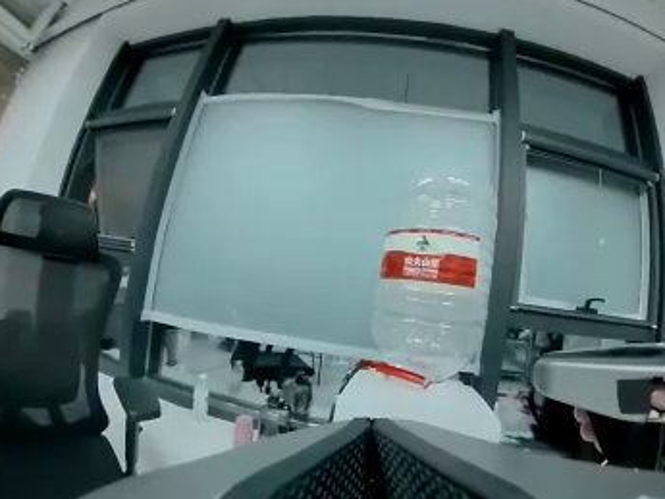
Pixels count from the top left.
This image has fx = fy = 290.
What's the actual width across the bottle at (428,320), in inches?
approx. 8.2 in
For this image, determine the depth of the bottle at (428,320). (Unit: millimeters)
approx. 519 mm
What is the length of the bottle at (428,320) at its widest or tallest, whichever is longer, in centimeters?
approx. 37.9 cm
